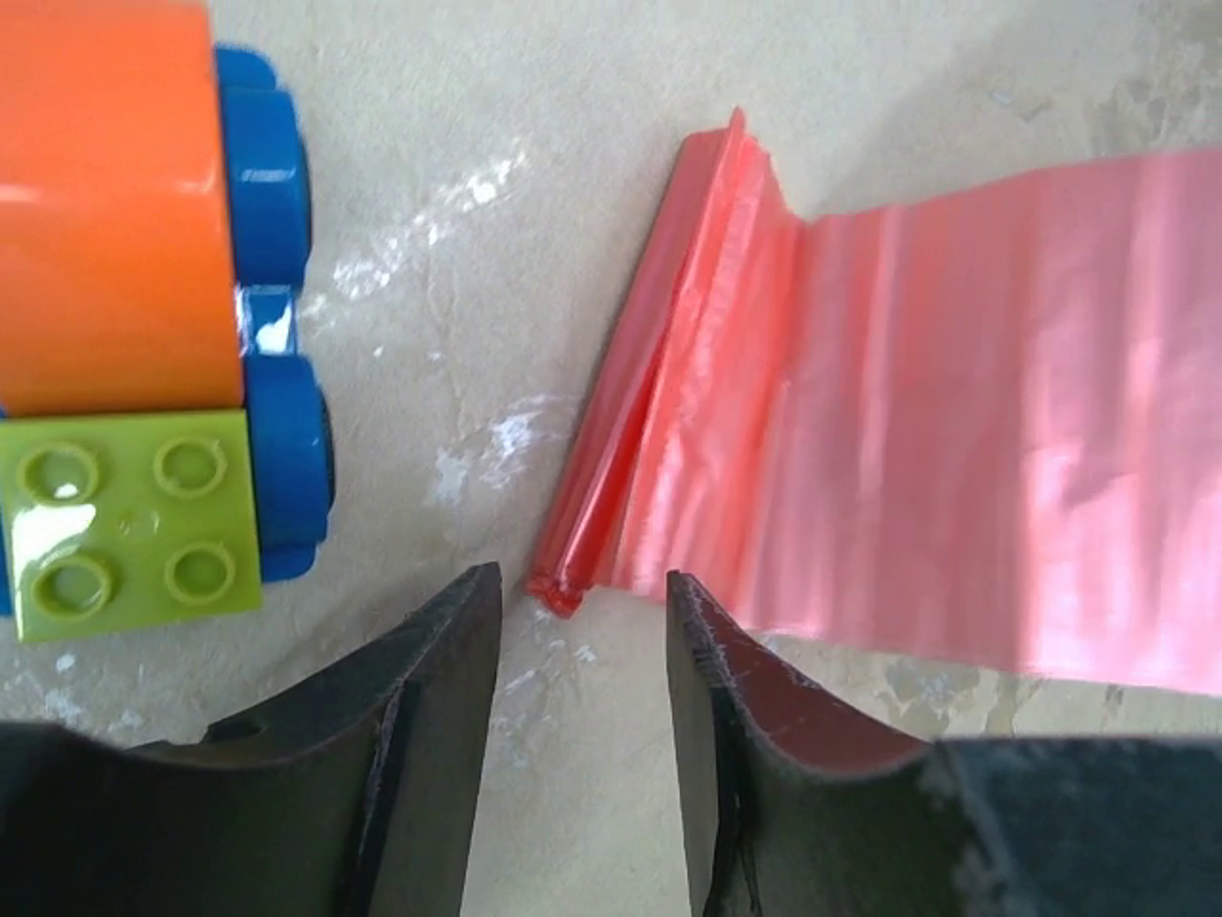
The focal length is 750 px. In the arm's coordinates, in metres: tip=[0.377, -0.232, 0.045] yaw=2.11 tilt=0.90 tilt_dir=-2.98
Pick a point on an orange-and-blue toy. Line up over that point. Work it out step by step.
Orange-and-blue toy: pixel (167, 467)
Going straight down, the gripper lands at: (546, 571)
Error right in the image: about -0.070 m
Error up in the image: about 0.025 m
Image right, in the arm's axes = (cos(yaw), sin(yaw)) = (cos(2.11), sin(2.11)) = (-0.513, 0.858)
Image up, in the arm's axes = (-sin(yaw), cos(yaw)) = (-0.858, -0.513)
Move = error right * image right + error up * image up = -0.070 * (-0.513, 0.858) + 0.025 * (-0.858, -0.513) = (0.014, -0.073) m
Target = tip + move = (0.377, -0.232) + (0.014, -0.073) = (0.391, -0.305) m
Length of the move = sqrt(0.014^2 + (-0.073)^2) = 0.074 m
Lined up already (within 0.02 m)? 0.074 >= 0.02, so no
